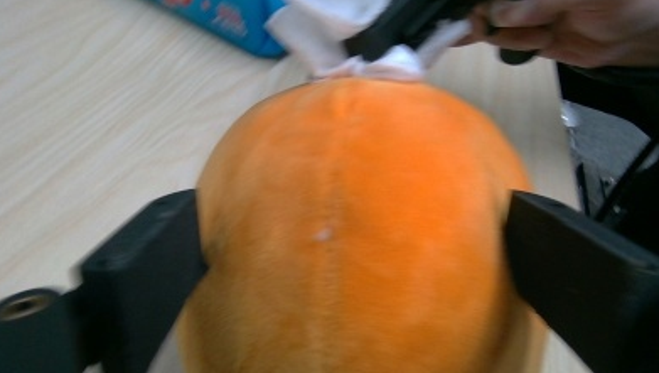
Operator: Depth of point (375, 287) from the viewer?
Robot: 8.5 cm
Operator: Between point (223, 46) and point (64, 66), which is further from where the shot was taken?
Robot: point (223, 46)
Operator: camera to point (184, 267) distance pls
Robot: 7.9 cm
Operator: In this picture, how far from the camera is point (509, 91)?
Robot: 32.0 cm
Operator: Camera distance of point (152, 51)?
Robot: 26.9 cm
Operator: Now find how far point (184, 267) is from point (509, 91).
Robot: 32.2 cm
Operator: Quick sanity check: point (194, 135) more than 10 cm out from the camera? Return a boolean.
Robot: true
